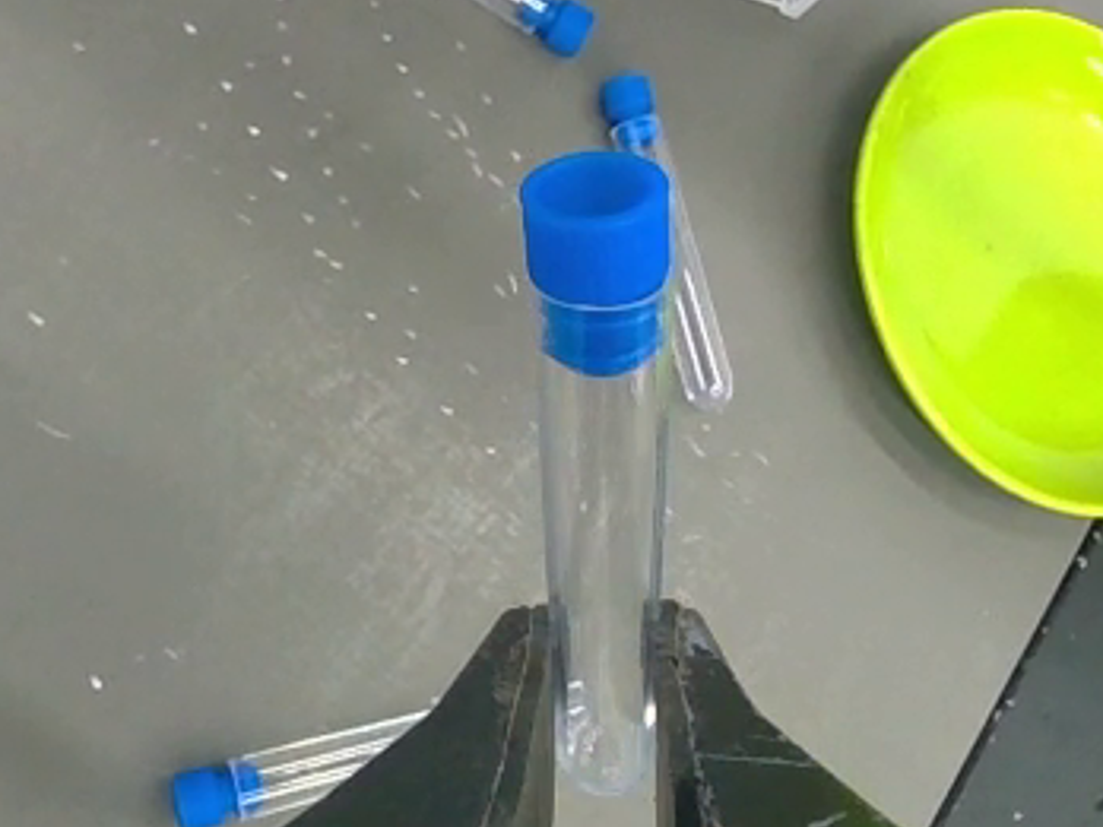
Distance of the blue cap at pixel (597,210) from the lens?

~10 cm

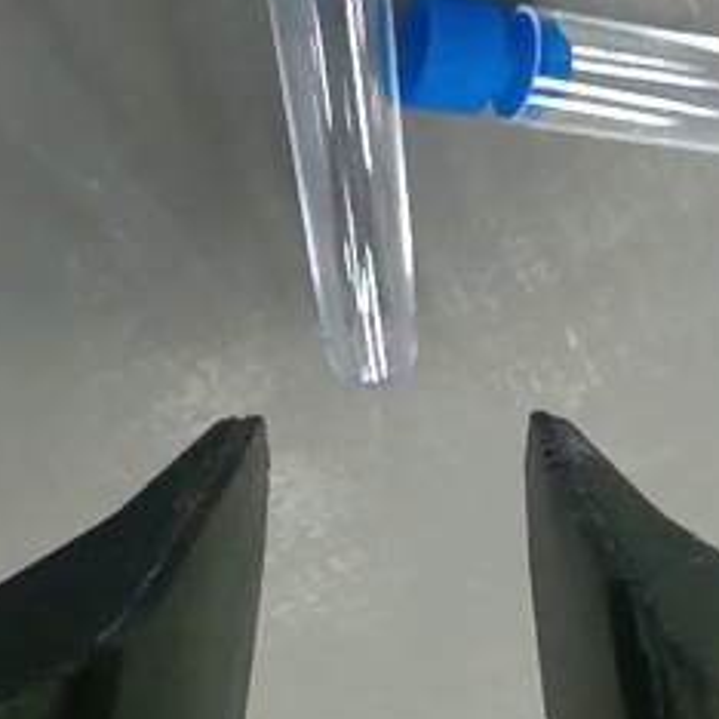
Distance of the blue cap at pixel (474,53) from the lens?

~13 cm

